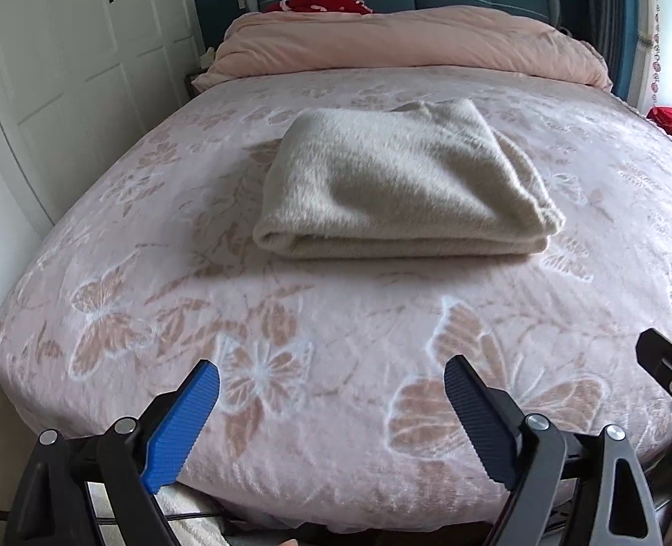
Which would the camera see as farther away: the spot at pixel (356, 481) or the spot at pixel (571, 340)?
spot at pixel (571, 340)
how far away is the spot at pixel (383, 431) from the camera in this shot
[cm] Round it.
14
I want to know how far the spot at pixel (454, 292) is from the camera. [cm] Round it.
19
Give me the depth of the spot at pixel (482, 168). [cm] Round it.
19
